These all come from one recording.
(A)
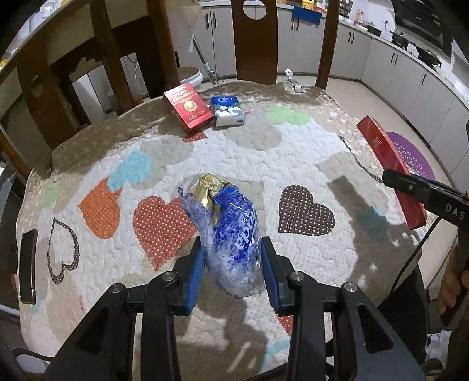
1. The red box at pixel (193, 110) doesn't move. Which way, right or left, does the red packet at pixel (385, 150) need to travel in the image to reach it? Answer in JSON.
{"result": "left"}
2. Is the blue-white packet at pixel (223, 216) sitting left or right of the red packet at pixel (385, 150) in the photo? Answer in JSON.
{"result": "left"}
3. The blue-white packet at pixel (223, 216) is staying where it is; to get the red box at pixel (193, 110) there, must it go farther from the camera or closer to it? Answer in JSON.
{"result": "closer"}
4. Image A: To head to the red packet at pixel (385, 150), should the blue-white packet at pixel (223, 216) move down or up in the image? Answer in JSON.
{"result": "up"}
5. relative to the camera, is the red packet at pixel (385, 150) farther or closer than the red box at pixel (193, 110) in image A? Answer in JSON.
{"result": "closer"}
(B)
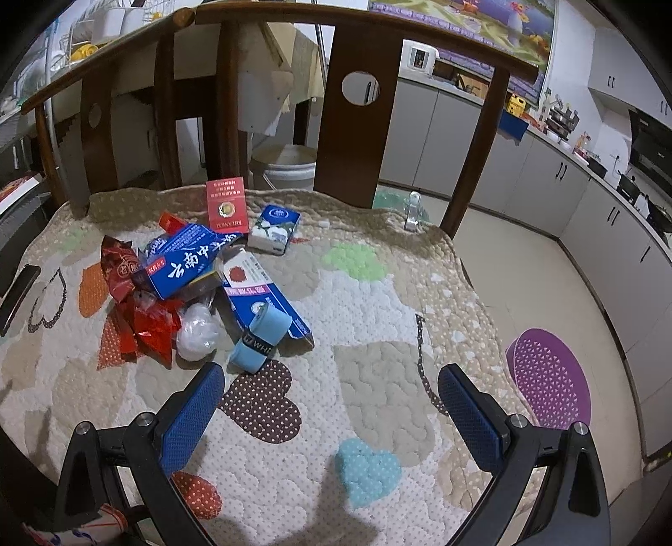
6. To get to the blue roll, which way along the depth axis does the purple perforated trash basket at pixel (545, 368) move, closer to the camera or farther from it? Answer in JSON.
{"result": "closer"}
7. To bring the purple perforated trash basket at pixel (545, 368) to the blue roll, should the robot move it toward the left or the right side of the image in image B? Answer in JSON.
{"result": "left"}
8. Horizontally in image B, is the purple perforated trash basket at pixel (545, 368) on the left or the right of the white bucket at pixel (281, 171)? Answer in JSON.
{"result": "right"}
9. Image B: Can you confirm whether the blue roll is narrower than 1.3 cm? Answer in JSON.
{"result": false}
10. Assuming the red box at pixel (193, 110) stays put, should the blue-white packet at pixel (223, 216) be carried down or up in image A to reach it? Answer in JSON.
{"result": "up"}
